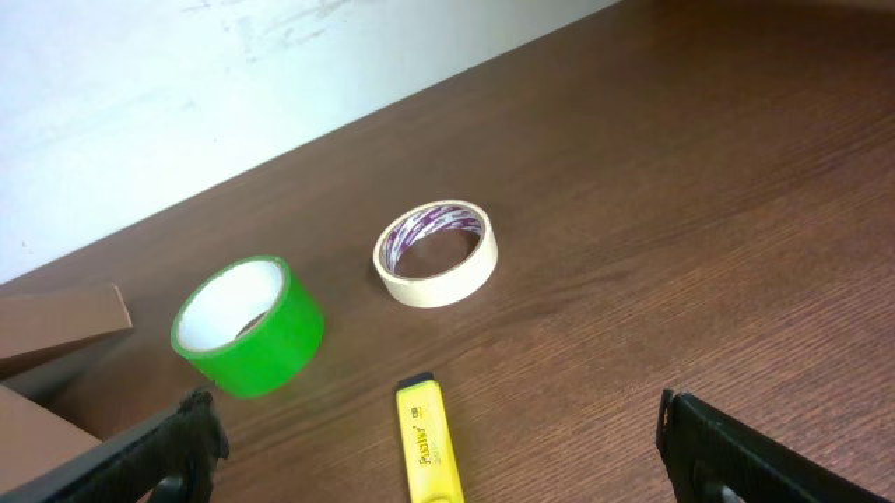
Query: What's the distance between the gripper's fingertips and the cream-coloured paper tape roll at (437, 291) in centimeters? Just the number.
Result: 21.6
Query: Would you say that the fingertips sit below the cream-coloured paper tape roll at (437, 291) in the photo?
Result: yes
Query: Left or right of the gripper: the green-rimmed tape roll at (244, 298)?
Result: left
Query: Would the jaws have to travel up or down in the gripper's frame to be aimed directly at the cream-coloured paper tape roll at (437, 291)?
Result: down
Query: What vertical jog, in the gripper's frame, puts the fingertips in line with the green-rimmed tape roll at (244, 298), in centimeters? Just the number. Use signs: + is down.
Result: 11.1
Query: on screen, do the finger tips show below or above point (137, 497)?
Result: above
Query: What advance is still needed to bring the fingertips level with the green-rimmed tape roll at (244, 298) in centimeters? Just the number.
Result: 23.4
